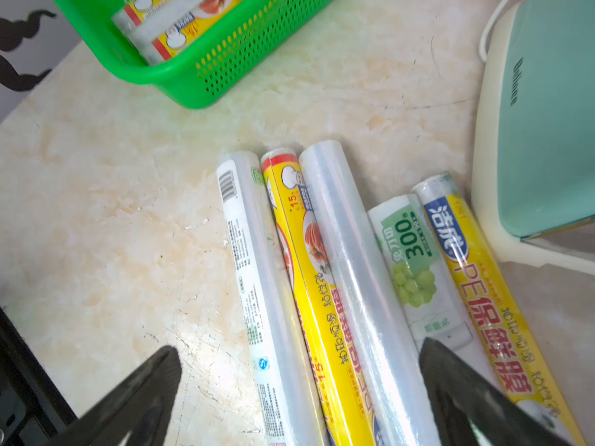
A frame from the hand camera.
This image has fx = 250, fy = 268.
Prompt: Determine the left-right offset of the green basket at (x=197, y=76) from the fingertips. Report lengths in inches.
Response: 4.4 inches left

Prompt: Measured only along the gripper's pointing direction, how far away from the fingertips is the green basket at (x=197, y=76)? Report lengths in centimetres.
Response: ~23.6 centimetres

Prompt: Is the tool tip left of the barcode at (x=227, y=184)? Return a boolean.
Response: false

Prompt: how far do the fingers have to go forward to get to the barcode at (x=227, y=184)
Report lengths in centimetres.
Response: ~17.2 centimetres

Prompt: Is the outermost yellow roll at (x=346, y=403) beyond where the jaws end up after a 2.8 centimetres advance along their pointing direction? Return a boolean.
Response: true

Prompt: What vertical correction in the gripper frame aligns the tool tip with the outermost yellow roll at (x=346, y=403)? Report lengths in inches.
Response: 4.8 inches down

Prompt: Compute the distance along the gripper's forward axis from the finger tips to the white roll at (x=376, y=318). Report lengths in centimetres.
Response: ~8.6 centimetres

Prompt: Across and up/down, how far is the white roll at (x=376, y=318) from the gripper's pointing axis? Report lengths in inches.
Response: 2.4 inches right, 3.0 inches down

